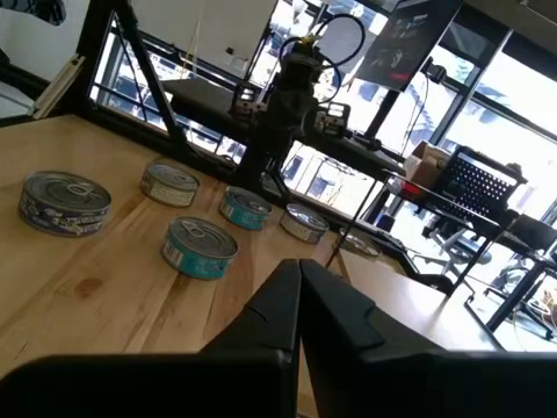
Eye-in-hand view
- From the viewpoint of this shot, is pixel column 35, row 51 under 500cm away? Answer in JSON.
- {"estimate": true}
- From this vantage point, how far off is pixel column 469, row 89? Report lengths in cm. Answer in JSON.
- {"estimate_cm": 338}
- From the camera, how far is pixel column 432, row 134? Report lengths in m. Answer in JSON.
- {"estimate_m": 3.53}
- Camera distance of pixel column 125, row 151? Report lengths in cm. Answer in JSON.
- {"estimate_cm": 66}
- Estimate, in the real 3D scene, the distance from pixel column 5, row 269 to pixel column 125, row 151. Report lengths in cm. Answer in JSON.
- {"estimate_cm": 39}
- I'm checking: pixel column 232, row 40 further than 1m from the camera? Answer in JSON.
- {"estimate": true}
